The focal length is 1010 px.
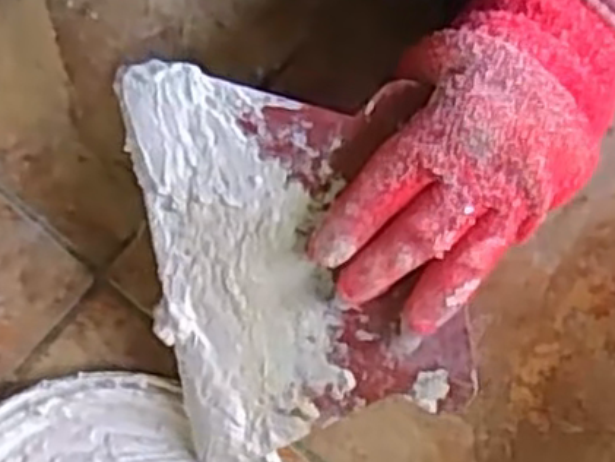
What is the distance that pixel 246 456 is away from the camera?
1.451 feet

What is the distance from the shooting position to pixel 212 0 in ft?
1.67

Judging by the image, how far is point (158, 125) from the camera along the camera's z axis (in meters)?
0.40

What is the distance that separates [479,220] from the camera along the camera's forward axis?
37.3cm

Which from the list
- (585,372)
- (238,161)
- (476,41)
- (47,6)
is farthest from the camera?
(47,6)

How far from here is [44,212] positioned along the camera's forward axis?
1.600 feet

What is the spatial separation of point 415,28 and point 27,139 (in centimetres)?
19.7

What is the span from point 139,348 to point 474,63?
8.33 inches

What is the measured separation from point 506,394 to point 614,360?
0.173 ft

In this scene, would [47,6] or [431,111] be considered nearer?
[431,111]

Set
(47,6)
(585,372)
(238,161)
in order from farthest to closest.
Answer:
(47,6) > (585,372) > (238,161)

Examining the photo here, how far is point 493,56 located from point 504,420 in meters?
0.17

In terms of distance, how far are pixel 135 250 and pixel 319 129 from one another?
133 millimetres

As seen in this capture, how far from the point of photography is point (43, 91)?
502mm

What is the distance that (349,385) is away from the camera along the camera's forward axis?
16.68 inches

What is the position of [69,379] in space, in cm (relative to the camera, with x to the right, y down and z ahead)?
(-10.6, 6.6, 45.6)

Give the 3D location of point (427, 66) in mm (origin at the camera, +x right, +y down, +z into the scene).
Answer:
(45, -62, 378)

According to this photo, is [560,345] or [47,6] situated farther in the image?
[47,6]

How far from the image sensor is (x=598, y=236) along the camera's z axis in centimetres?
46.8

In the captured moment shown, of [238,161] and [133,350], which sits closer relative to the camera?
[238,161]

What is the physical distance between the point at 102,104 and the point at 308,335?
0.544 feet

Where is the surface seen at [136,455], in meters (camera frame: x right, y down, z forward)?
(-0.076, 0.100, 0.456)

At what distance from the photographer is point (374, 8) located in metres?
0.51
